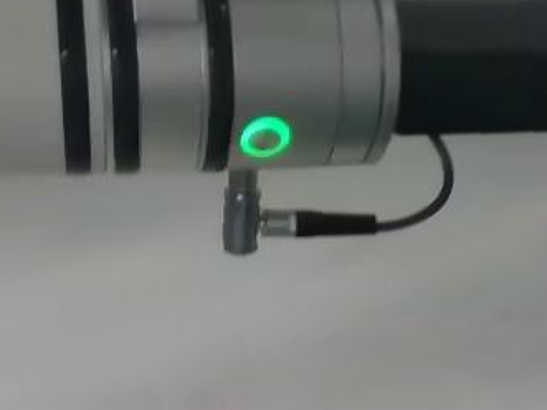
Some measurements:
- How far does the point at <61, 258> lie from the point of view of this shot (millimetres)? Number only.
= 526
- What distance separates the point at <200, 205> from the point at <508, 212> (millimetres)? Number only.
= 162
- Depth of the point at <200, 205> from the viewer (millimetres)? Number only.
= 523
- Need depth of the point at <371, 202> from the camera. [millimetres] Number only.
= 484
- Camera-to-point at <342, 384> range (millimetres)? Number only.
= 408
